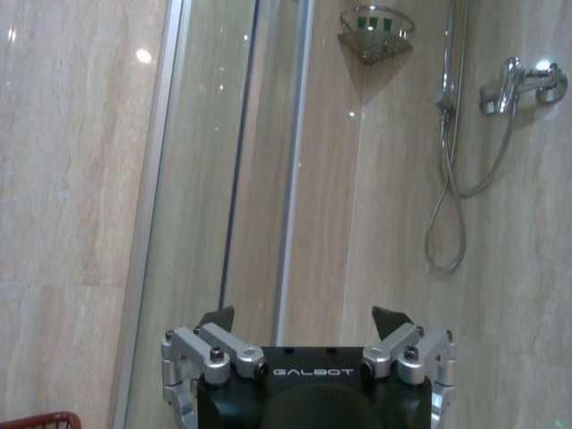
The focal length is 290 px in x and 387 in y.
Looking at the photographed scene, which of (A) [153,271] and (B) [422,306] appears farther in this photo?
(B) [422,306]

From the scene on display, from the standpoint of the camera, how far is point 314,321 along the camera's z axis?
1144mm

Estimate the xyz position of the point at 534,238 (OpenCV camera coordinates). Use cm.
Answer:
(69.9, 4.6, 83.2)

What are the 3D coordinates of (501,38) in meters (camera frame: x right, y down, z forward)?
(0.694, -0.440, 0.959)

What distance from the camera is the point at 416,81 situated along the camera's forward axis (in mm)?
1142

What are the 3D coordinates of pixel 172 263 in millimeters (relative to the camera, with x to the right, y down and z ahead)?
(-288, 84, 702)

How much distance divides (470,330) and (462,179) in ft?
1.214

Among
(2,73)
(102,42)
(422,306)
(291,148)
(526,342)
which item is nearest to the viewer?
(291,148)

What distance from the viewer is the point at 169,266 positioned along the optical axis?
703mm

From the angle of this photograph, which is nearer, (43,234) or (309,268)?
(43,234)

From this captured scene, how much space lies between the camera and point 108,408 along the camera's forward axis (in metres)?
0.664

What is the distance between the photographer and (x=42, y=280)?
595mm

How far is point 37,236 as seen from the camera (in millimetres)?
589

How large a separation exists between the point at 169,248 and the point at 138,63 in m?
0.346

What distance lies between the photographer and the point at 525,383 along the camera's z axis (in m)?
0.800

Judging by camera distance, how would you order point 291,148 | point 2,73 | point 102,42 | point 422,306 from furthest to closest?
point 422,306, point 102,42, point 2,73, point 291,148

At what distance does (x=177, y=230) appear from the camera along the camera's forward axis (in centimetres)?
70.8

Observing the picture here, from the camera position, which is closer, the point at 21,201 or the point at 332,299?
the point at 21,201

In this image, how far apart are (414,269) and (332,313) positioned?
1.162ft

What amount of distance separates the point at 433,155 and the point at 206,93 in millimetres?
801

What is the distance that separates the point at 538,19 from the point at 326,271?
0.917 meters

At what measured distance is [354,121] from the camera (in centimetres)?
130.2

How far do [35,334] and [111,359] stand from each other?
5.94 inches
